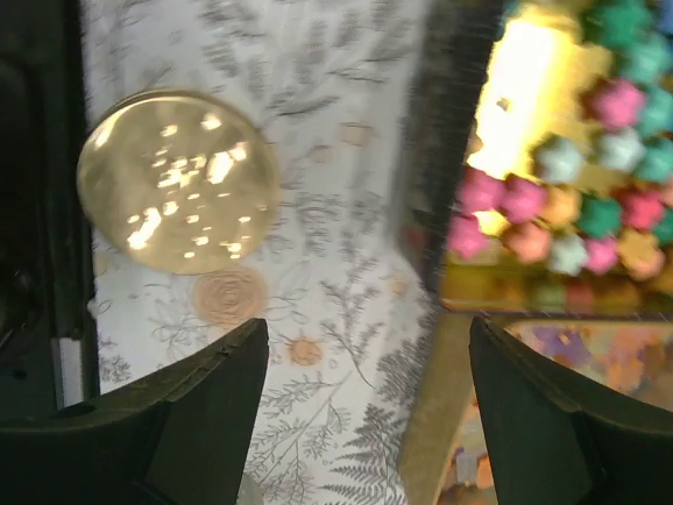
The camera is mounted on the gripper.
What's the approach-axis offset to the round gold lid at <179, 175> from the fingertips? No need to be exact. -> 3 in.
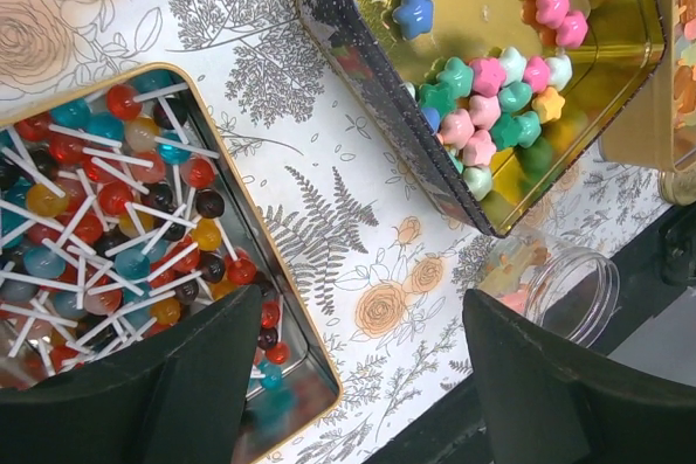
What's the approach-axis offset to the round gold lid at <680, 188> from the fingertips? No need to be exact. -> 9 in.
